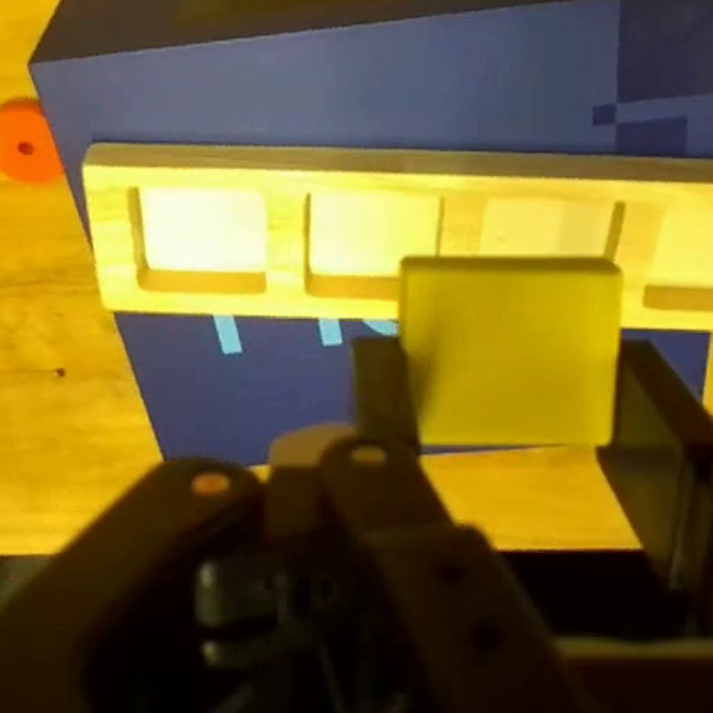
More than 0.07 metres wide: is that true of the yellow block?
Answer: No.
Looking at this photo, what's the depth of the blue box? Answer in m. Digits only.
Answer: 0.290
Please report the distance between the lens and the wooden tray. Answer in m. Digits only.
Answer: 0.310
What's the depth of the yellow block in this frame? Answer in m. Digits only.
Answer: 0.162
